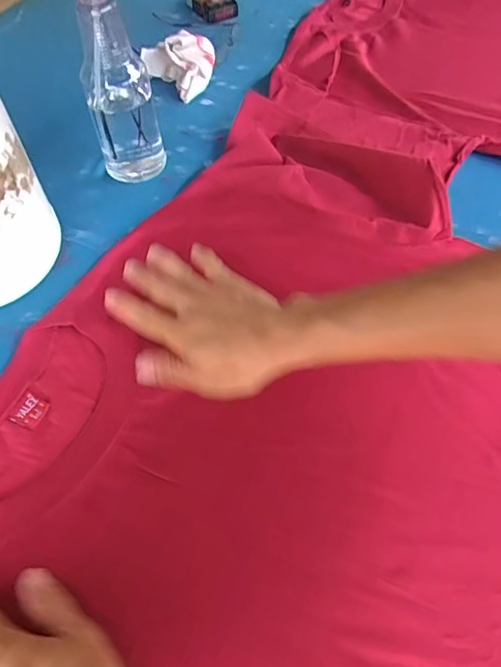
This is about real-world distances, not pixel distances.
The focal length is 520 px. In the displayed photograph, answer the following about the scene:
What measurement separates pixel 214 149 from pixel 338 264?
0.227 meters

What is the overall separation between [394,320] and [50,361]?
0.286 metres

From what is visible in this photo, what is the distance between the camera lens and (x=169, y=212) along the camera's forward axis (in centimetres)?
54.0

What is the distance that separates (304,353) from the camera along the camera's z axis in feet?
1.200

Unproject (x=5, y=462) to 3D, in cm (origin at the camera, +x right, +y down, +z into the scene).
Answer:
(-18.6, 9.8, 39.6)

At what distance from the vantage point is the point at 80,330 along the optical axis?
459 millimetres

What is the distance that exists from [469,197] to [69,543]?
0.483 m

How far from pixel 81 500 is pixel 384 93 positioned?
57.7cm

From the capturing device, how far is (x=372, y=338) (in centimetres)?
34.5

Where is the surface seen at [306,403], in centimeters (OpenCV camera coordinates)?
(4.3, 5.4, 40.0)

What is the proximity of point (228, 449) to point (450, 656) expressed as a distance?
18.8 cm

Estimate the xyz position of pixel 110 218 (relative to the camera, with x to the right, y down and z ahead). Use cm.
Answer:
(-14.7, -12.1, 54.8)

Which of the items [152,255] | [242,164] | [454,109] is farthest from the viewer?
[454,109]

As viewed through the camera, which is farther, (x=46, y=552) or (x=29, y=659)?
(x=46, y=552)

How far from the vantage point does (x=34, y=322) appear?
1.540 feet

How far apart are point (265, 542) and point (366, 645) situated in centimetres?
8.5

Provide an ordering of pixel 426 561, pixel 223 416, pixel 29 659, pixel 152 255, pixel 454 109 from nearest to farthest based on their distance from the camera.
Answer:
1. pixel 29 659
2. pixel 426 561
3. pixel 223 416
4. pixel 152 255
5. pixel 454 109

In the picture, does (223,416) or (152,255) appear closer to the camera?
(223,416)

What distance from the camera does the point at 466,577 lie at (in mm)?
331

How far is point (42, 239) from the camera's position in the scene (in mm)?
508

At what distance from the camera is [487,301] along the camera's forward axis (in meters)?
0.305

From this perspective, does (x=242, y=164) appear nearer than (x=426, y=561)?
No

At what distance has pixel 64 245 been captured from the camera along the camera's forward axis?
0.530 meters
